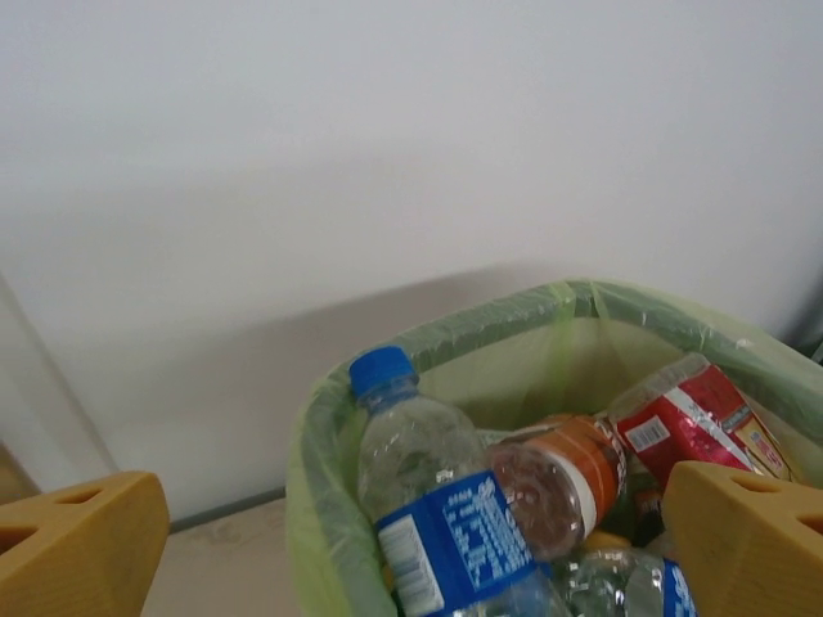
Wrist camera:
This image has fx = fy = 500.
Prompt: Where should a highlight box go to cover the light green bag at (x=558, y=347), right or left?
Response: right

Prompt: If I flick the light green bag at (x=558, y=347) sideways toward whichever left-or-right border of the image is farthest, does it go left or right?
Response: left

